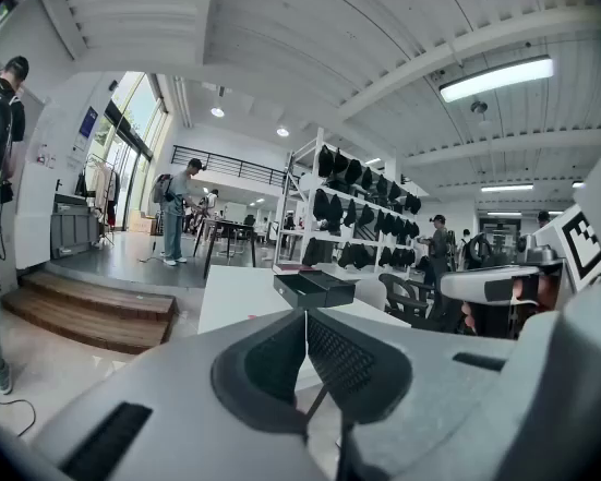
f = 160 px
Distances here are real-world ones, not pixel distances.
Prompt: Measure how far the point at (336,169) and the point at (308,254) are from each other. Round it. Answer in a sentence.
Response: The point at (336,169) and the point at (308,254) are 0.8 metres apart.

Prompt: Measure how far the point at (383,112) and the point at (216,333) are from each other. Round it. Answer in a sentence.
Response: The point at (383,112) and the point at (216,333) are 2.9 metres apart.

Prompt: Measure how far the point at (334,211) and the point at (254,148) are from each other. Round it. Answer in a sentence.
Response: The point at (334,211) and the point at (254,148) are 6.6 metres apart.

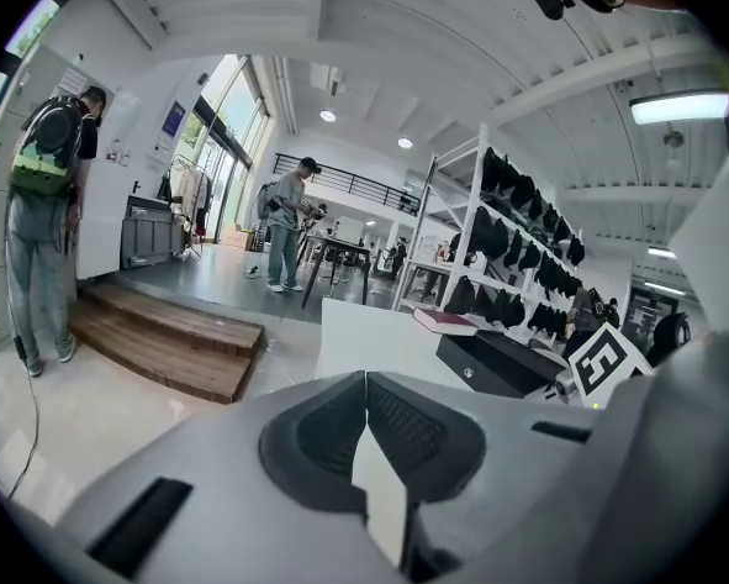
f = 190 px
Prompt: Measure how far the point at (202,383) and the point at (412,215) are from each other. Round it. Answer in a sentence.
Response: The point at (202,383) and the point at (412,215) are 7.1 metres apart.

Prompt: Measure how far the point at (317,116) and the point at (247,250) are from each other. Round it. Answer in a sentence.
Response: The point at (317,116) and the point at (247,250) are 4.8 metres apart.

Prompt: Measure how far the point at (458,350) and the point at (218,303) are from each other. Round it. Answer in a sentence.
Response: The point at (458,350) and the point at (218,303) are 1.7 metres apart.

